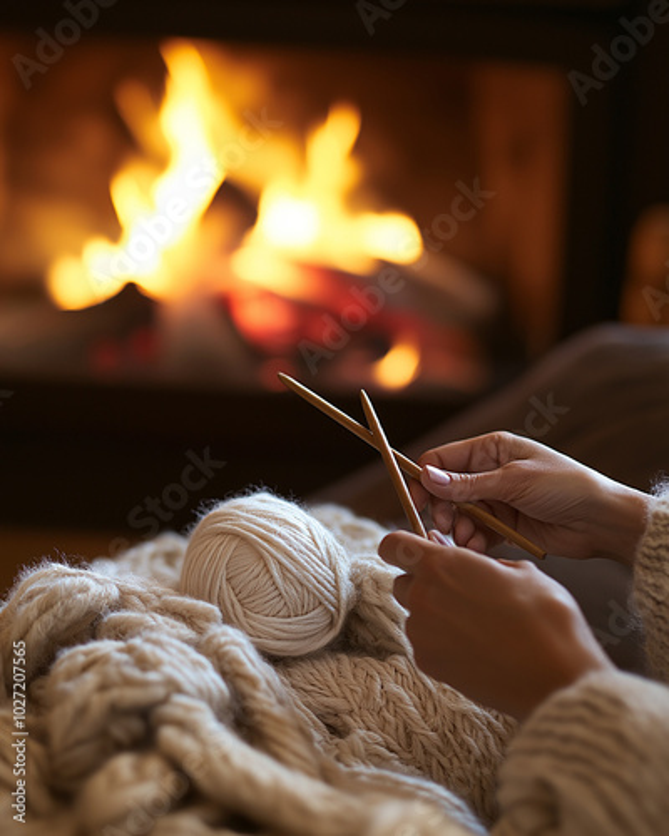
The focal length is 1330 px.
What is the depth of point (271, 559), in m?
0.746
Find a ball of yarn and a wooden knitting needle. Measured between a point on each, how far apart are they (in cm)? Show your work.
Ball of yarn: at (270, 574), depth ≈ 74.6 cm
Wooden knitting needle: at (410, 465), depth ≈ 82.0 cm
Difference across the image ≈ 10.1 cm
Depth difference = 82.0 - 74.6 = 7.4 cm
Distance = sqrt(difference across the image^2 + depth difference^2) = sqrt(10.1^2 + 7.4^2) = 12.5 cm
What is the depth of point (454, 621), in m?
0.667
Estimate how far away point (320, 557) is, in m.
0.758
